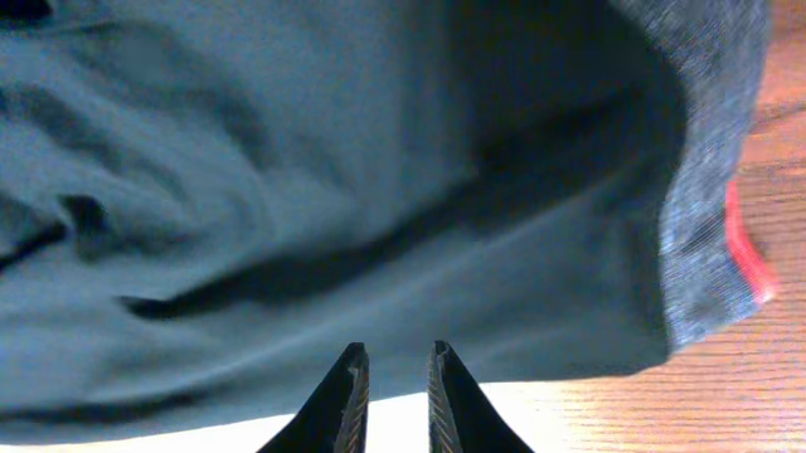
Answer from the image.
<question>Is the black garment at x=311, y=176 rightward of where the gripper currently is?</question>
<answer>no</answer>
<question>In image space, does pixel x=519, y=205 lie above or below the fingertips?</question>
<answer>above</answer>
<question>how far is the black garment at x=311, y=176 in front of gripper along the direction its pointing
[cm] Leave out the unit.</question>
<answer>8.5</answer>
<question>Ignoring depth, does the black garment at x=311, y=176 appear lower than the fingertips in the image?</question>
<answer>no</answer>
